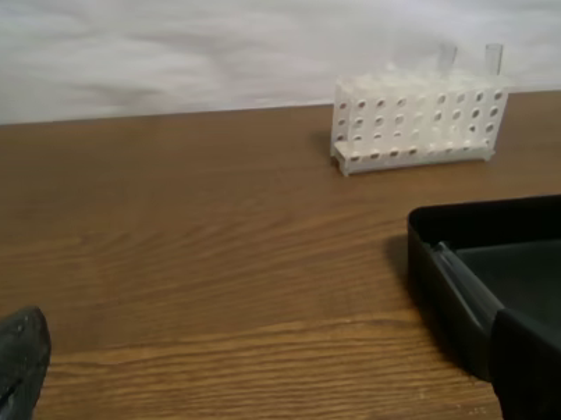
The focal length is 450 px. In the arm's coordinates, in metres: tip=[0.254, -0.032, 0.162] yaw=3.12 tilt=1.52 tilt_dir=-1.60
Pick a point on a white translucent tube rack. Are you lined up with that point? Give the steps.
White translucent tube rack: pixel (415, 118)
Going straight down, the gripper lands: below the picture
Offset right in the picture ≈ 0.134 m
Offset up in the picture ≈ 0.373 m
Picture right, in the arm's axes = (cos(yaw), sin(yaw)) = (cos(3.12), sin(3.12)) = (-1.000, 0.022)
Picture up, in the arm's axes = (-sin(yaw), cos(yaw)) = (-0.022, -1.000)
Move = offset right × picture right + offset up × picture up = 0.134 × (-1.000, 0.022) + 0.373 × (-0.022, -1.000) = (-0.142, -0.370) m
New position = tip + move = (0.254, -0.032) + (-0.142, -0.370) = (0.112, -0.402) m
Length of the move = √((-0.142)² + (-0.370)²) = 0.396 m
Lined up (within 0.02 m)? 0.396 ≥ 0.02, so no
